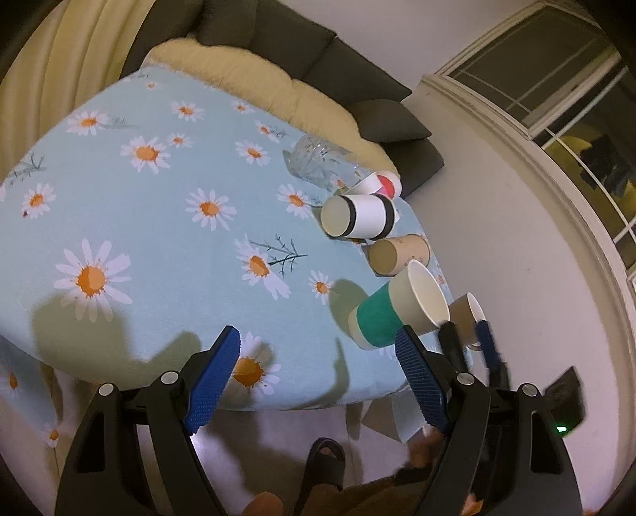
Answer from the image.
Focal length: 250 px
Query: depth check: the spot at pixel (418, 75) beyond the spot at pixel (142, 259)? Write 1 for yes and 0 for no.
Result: 1
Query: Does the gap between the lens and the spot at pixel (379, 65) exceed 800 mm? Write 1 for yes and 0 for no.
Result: 1
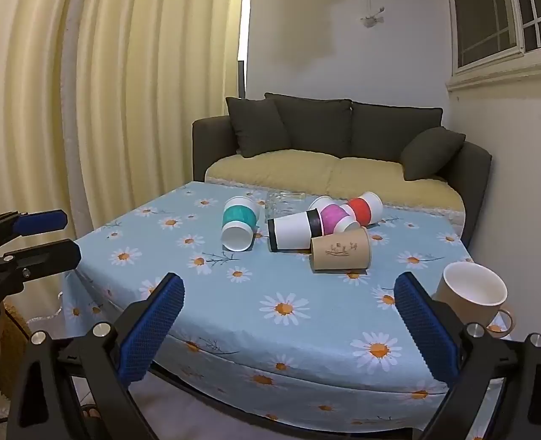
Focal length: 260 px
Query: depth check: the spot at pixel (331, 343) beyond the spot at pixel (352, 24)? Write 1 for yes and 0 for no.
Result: 0
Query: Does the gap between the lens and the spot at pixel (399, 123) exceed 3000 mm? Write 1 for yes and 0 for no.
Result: 0
